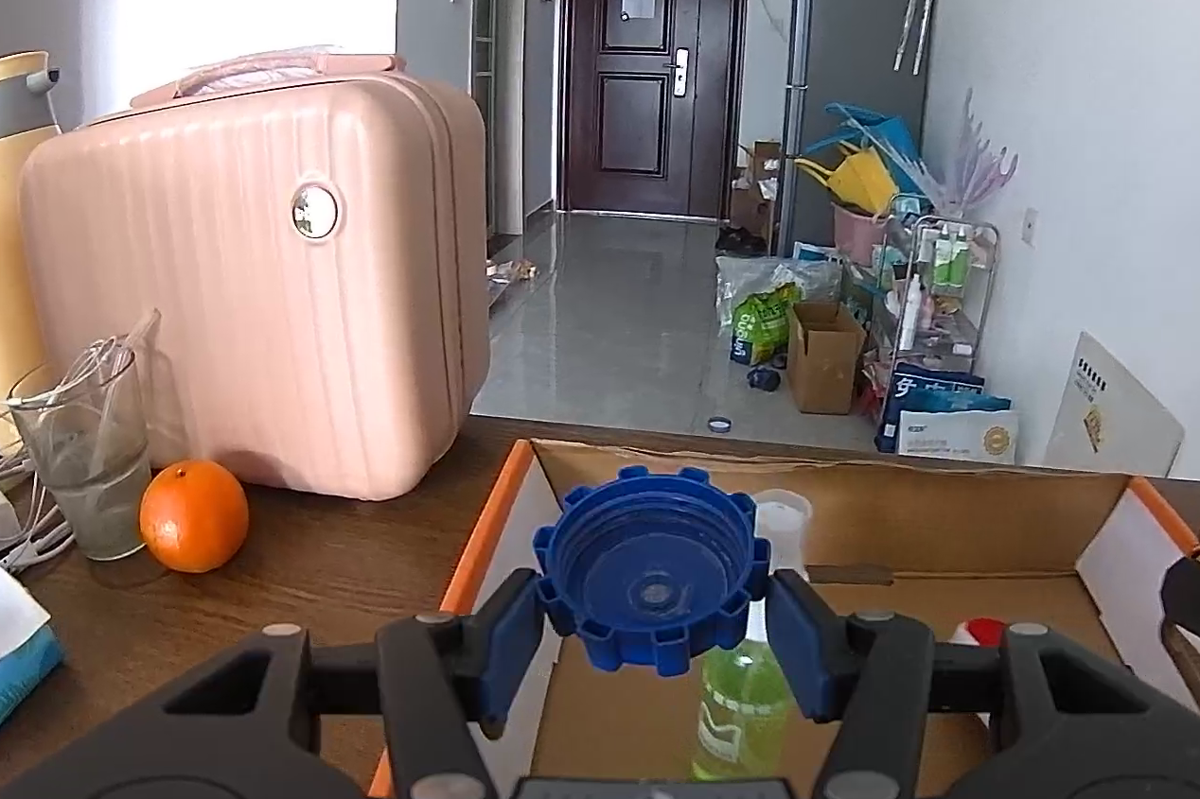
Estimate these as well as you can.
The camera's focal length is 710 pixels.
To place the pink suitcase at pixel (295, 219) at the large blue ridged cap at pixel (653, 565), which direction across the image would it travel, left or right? right
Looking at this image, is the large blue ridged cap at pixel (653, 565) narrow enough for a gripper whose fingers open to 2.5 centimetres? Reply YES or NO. NO
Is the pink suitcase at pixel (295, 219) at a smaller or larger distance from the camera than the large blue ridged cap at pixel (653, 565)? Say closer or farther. farther
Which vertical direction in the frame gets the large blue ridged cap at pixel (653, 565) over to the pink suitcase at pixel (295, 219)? up
